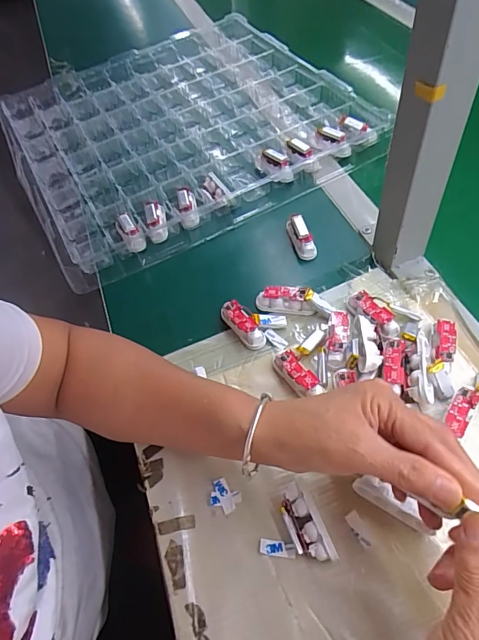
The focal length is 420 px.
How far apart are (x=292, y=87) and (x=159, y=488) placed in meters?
0.61

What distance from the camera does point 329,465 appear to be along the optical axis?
25.6 cm

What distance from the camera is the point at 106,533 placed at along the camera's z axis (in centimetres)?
44.5

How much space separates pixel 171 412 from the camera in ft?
1.05

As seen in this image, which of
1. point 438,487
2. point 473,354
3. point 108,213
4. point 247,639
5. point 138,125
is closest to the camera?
point 438,487

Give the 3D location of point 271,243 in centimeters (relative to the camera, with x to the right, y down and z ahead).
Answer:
(3.9, -9.2, 51.4)

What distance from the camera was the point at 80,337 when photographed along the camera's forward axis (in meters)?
0.36

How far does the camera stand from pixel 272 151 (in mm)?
558

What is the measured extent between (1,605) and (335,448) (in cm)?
21.5

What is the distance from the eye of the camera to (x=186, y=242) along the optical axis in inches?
20.40

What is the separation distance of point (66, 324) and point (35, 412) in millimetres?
83

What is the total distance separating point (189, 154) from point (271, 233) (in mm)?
201

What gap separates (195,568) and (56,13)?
4.591 ft

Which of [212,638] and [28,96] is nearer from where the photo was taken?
[212,638]

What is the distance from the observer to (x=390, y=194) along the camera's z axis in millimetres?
426

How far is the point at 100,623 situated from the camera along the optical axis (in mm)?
407

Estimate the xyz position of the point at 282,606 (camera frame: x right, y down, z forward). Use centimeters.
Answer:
(3.0, 20.0, 29.0)

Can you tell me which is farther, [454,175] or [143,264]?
[454,175]

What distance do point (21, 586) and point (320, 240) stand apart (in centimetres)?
41.8

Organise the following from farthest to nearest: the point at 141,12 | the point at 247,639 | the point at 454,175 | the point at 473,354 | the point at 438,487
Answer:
the point at 141,12
the point at 454,175
the point at 473,354
the point at 247,639
the point at 438,487

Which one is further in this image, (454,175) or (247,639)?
(454,175)

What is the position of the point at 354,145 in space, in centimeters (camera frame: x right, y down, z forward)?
(15.1, -22.8, 55.9)

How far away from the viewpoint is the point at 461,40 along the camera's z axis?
0.940ft
